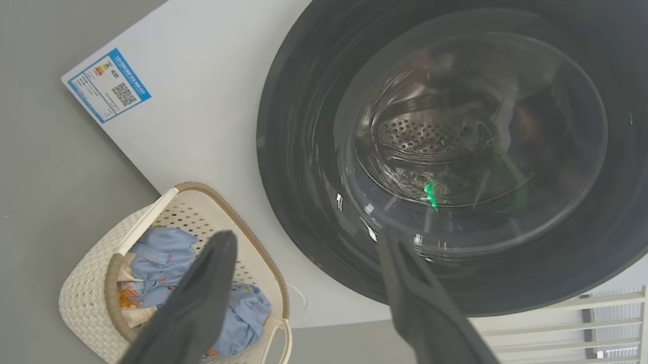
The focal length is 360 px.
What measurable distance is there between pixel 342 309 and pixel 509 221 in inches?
12.67

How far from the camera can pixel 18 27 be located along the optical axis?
43.0cm

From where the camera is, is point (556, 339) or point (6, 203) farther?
point (556, 339)

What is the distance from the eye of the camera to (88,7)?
20.70 inches

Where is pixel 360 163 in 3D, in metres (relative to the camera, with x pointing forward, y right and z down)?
(0.483, 0.049, -0.025)

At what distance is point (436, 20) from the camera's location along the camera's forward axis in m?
0.326

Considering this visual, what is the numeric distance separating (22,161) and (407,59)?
0.451m

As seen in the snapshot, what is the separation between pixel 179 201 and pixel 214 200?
0.046 meters

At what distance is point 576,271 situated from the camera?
43.9cm

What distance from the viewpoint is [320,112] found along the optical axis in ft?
1.277

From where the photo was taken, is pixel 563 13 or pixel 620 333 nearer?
pixel 563 13

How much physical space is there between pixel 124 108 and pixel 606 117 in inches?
21.60

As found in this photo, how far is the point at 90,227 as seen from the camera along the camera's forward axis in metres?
0.456

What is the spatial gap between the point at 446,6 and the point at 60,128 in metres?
0.480

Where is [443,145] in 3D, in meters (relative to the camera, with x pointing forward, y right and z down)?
(0.465, 0.154, -0.047)

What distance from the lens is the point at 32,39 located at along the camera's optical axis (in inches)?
17.39

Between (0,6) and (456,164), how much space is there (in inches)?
24.06

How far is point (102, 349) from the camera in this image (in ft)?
1.266

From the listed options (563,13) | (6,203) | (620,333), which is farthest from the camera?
(620,333)

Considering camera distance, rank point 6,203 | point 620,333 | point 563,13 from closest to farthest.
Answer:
point 563,13
point 6,203
point 620,333

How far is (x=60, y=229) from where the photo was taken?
423 millimetres

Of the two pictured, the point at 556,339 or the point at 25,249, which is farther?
the point at 556,339

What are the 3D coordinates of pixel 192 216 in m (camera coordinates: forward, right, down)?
(0.513, -0.189, 0.051)
